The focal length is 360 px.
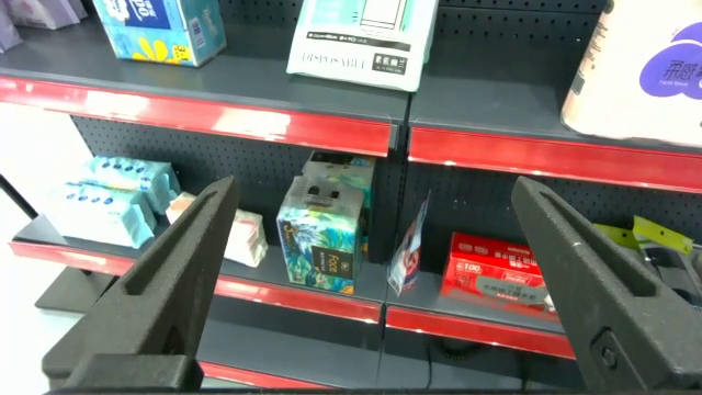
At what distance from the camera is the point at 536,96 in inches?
18.63

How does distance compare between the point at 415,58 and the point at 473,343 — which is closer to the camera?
the point at 415,58

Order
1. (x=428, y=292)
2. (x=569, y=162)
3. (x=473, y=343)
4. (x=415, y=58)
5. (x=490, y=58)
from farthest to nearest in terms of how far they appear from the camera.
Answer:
1. (x=473, y=343)
2. (x=428, y=292)
3. (x=490, y=58)
4. (x=415, y=58)
5. (x=569, y=162)

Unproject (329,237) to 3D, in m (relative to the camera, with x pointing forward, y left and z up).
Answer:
(0.597, 0.035, -0.055)

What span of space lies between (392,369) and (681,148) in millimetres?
807

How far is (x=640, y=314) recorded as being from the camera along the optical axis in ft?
0.24

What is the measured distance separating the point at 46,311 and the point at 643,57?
1.67 metres

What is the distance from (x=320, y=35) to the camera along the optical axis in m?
0.47

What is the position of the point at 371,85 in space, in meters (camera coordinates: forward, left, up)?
(0.459, -0.026, 0.153)

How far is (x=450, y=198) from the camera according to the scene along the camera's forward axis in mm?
799

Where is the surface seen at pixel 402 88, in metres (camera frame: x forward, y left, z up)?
(0.449, -0.064, 0.146)

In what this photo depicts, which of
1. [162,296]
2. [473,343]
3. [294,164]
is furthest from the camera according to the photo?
[473,343]

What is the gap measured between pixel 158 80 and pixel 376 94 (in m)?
0.29

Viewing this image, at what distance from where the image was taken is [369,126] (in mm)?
424

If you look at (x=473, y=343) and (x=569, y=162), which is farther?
(x=473, y=343)

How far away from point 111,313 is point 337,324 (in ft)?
3.35

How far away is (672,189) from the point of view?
1.285 ft

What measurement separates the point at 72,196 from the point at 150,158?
197mm

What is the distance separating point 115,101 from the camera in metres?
0.47

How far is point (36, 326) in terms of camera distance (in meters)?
1.19

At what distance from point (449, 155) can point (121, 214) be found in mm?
652

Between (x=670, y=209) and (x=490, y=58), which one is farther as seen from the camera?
(x=670, y=209)

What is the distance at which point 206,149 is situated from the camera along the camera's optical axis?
0.85 m
